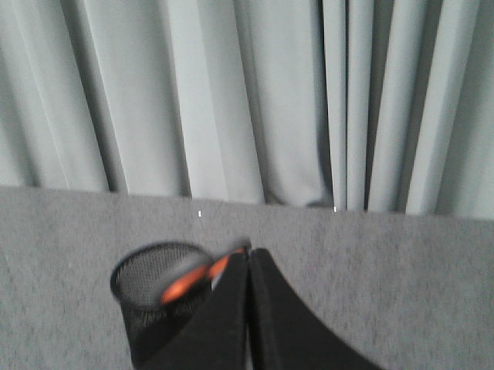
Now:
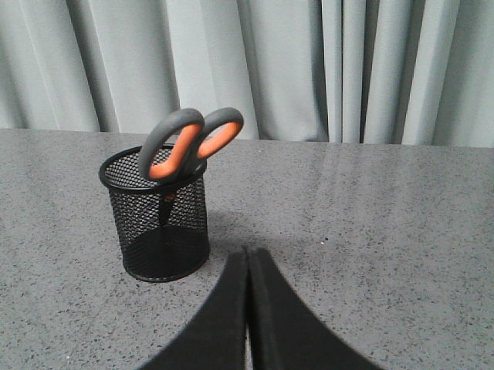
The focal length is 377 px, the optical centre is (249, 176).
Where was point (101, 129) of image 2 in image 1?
[109, 187]
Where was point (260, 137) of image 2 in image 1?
[266, 200]
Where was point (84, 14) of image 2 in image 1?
[97, 82]
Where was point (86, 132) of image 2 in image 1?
[96, 193]
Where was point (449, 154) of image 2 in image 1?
[453, 227]
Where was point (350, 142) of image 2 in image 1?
[355, 210]
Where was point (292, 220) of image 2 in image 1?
hidden
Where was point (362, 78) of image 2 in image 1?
[366, 148]
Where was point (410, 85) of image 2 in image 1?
[413, 155]
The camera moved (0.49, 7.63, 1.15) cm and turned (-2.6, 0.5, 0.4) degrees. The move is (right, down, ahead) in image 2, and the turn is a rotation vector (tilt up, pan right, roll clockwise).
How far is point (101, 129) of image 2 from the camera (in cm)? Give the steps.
Same point in image 1: (109, 187)
Lens distortion: small
Without the rotation = (109, 187) rotated by (2.6, -0.5, -0.4) degrees = (105, 171)
Shift in y = 171 - 129 = 42 px
Pixels from centre = 171 - 176 = -5 px
Depth = (focal length × move down - pixels from centre × move ahead) / shift = (377 × 7.63 - (-5) × 1.15) / 42 = (2876.51 - (-5.75)) / 42 = 2882.26 / 42 = 68.6 cm
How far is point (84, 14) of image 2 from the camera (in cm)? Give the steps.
Same point in image 1: (97, 82)
Lens distortion: small
Without the rotation = (97, 82) rotated by (2.6, -0.5, -0.4) degrees = (91, 64)
Shift in y = 64 - 14 = 50 px
Pixels from centre = 64 - 176 = -112 px
Depth = (focal length × move down - pixels from centre × move ahead) / shift = (377 × 7.63 - (-112) × 1.15) / 50 = (2876.51 - (-128.8)) / 50 = 3005.31 / 50 = 60.1 cm
